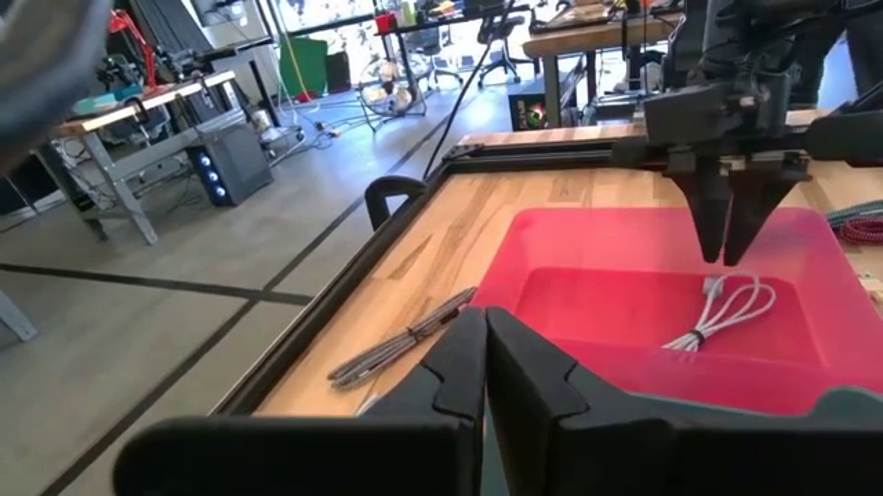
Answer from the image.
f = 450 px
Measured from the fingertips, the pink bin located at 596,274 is 38 cm away.
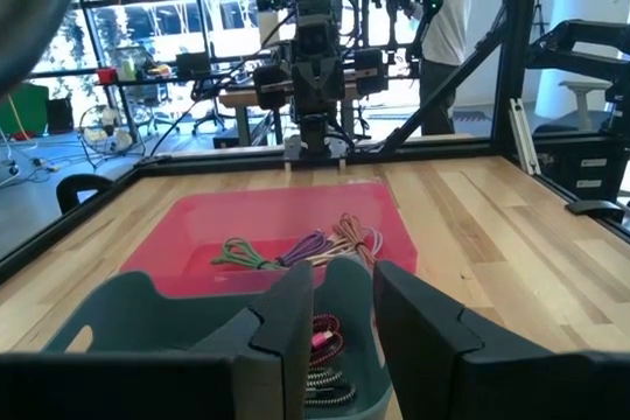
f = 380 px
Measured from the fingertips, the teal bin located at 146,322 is 26 cm away.
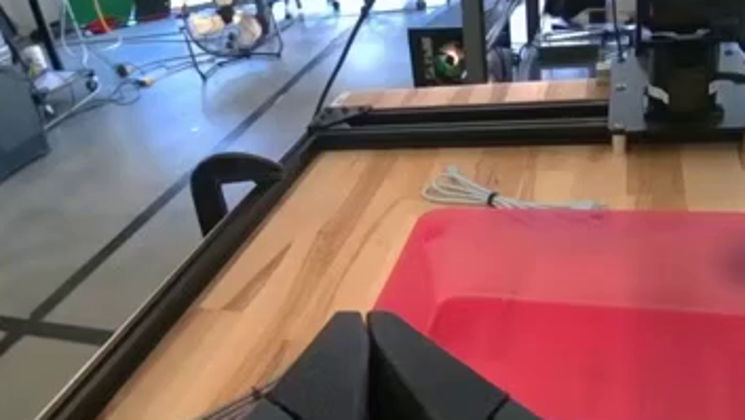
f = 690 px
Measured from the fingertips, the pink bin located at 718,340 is 39 cm away.
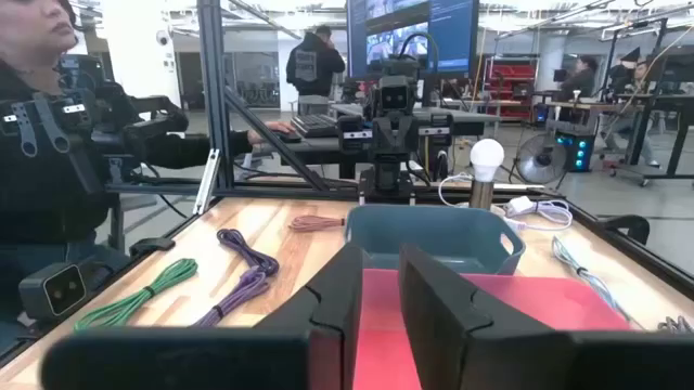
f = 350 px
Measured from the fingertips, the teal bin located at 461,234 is 42 cm away.
